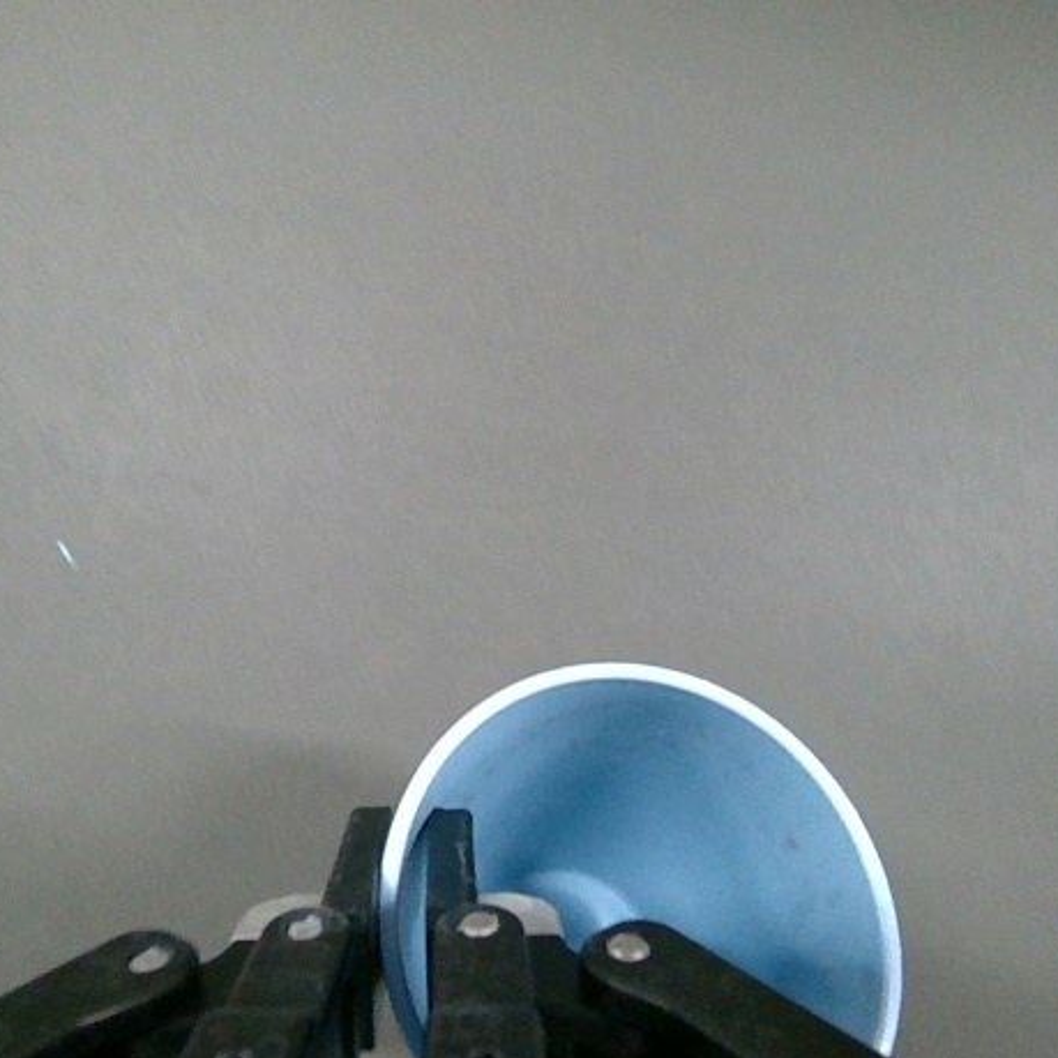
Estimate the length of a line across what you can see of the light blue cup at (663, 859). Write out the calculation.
Actual size ≈ 8.4 cm
Endpoints: (383, 859), (877, 859)
Size in the image = 877 - 383 = 494 px
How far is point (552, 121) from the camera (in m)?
0.29
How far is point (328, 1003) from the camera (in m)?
0.10
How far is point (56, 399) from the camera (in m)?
0.28
